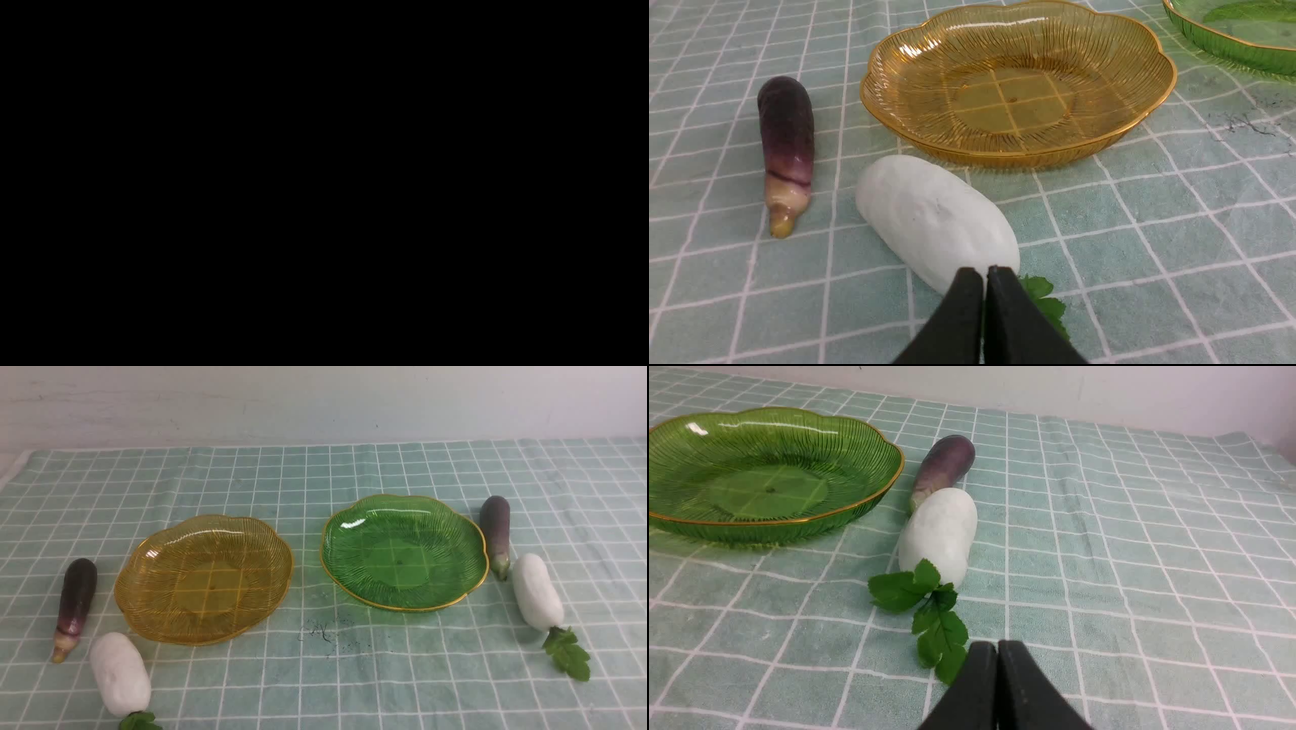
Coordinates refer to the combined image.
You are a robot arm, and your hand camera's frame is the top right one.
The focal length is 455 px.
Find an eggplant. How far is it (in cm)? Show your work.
Position in the image: (786, 146)
Edges: (764, 158), (814, 154)
Span in the image = √((814 − 764)² + (158 − 154)²) = 50 px
Physical span ≈ 3.4 cm
Depth = focal length × physical span / span in the image = 455 × 3.4 / 50 = 30.9 cm
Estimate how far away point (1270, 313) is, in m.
0.237
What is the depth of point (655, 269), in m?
0.287
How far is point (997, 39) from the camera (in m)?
0.449
